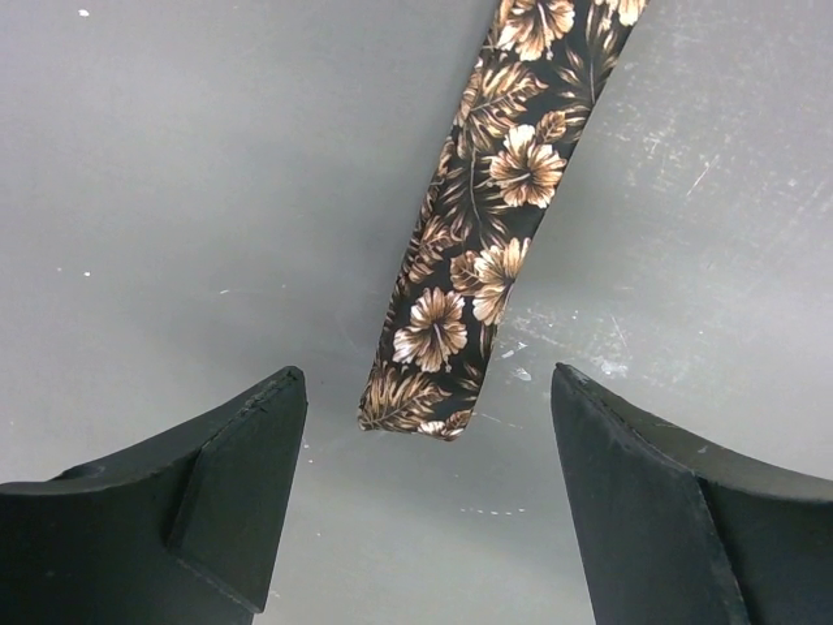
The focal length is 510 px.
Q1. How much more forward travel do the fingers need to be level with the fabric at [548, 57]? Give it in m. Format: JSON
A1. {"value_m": 0.068}

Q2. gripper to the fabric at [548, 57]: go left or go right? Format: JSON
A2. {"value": "right"}

